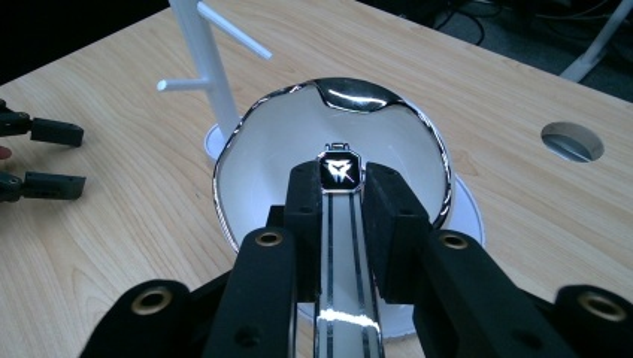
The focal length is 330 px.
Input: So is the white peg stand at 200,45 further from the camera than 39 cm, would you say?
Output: no
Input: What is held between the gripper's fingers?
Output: A pale handle with dark stripes
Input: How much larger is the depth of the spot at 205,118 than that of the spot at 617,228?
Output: 10.0 cm
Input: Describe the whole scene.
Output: A black gripper holds a pale, dark-striped handle with a shiny emblem at its end, above a white bowl with a silver rim on a light wood-grain table. A white stand with pegs is behind the bowl, and the tips of another black gripper show at the left. The table has a round hole on the right, and the floor beyond it is dark with some cables.
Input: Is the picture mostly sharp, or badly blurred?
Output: Mostly sharp
